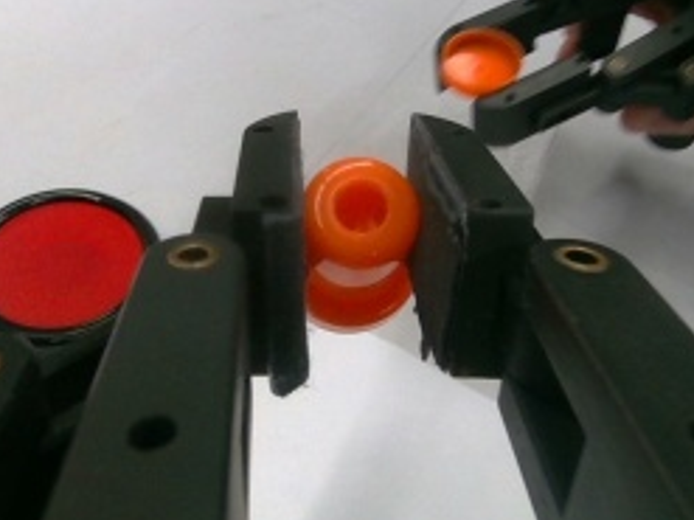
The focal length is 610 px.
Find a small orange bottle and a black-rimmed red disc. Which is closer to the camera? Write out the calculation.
Small orange bottle: at (358, 198), depth ≈ 10.3 cm
Black-rimmed red disc: at (51, 251), depth ≈ 21.5 cm
Compare the depths: 10.3 < 21.5
Closer: small orange bottle
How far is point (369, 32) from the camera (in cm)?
37.1
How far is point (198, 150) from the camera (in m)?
0.278
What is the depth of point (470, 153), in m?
0.098
